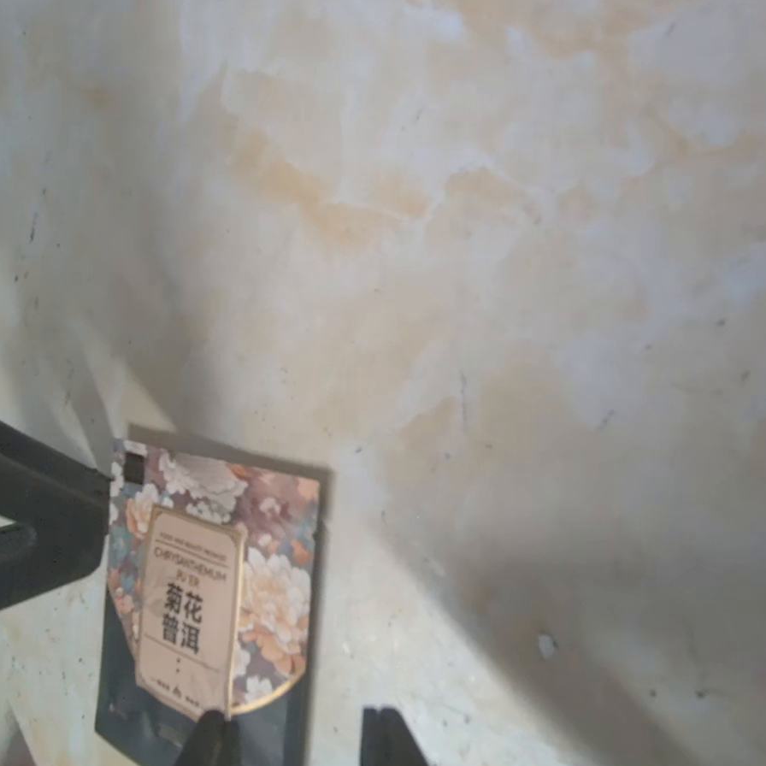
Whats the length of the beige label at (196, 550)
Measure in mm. approx. 52 millimetres
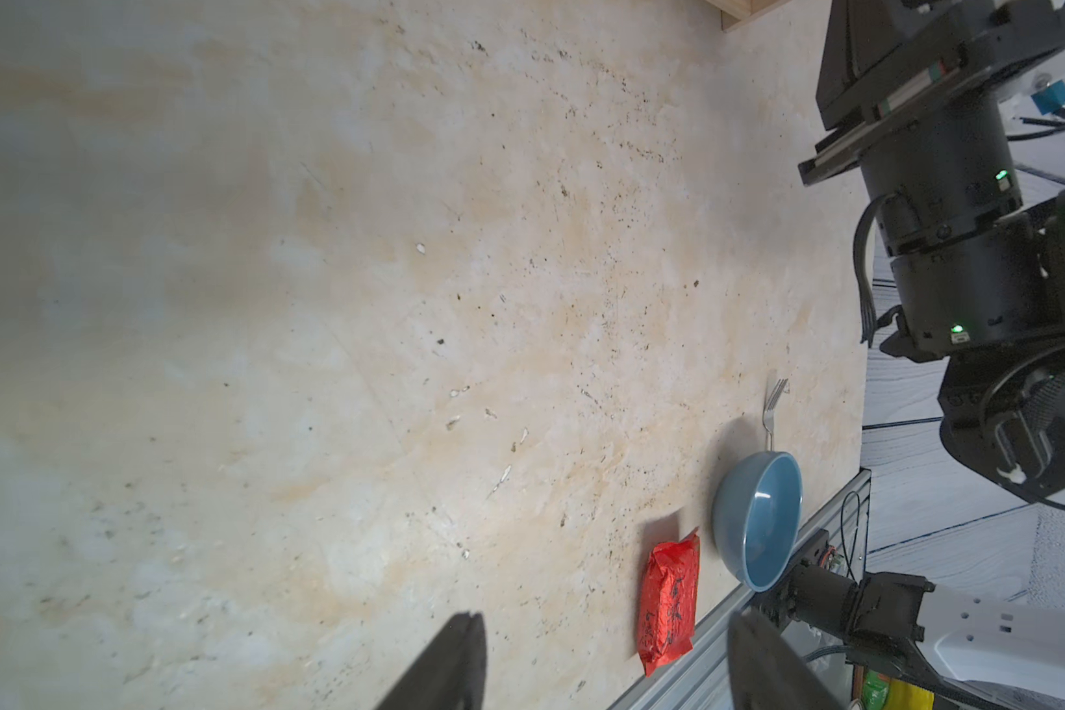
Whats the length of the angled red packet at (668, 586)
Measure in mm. approx. 87 millimetres
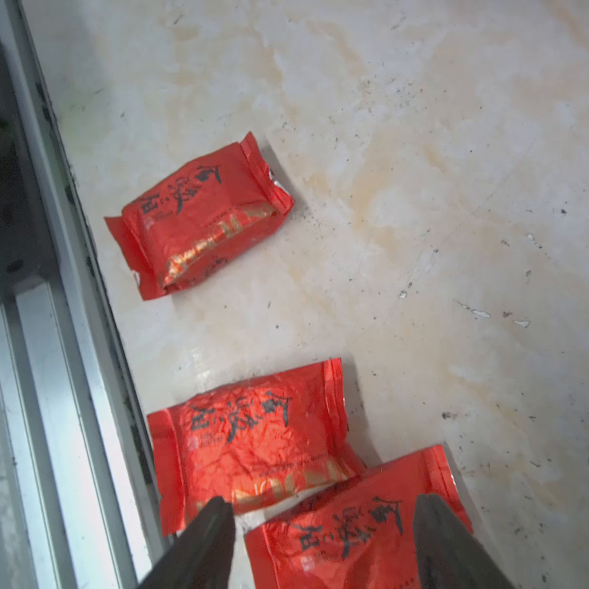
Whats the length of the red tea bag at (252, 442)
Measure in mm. approx. 94 millimetres
